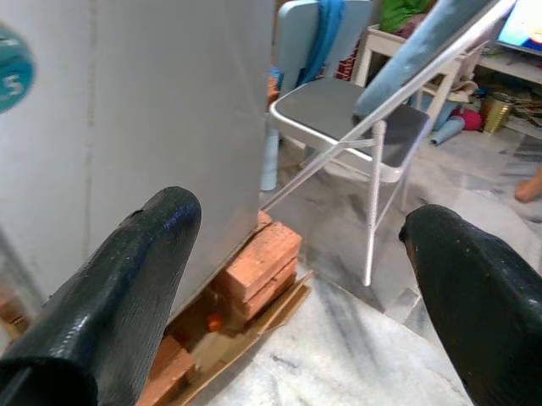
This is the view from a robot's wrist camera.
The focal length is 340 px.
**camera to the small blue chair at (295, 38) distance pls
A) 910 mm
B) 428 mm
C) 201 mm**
A

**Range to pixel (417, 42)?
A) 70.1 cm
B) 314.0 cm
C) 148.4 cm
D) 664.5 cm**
A

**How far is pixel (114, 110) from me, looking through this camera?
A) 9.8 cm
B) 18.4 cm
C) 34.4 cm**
C

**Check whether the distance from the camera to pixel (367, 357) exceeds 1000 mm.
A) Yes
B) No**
B

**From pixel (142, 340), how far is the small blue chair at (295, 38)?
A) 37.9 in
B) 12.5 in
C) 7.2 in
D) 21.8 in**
A

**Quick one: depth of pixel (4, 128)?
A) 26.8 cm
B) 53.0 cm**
A

